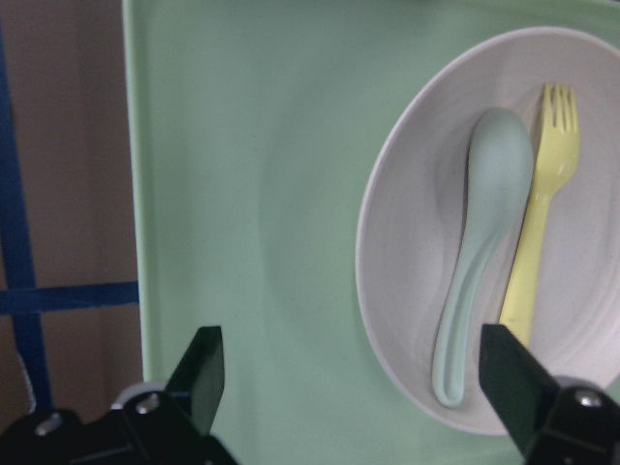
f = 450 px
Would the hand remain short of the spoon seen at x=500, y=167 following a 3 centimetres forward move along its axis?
yep
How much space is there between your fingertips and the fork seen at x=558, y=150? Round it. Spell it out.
fourteen centimetres
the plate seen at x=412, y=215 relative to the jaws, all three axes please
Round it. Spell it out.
three centimetres to the right, three centimetres up, six centimetres forward
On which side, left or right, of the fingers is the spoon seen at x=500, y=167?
right
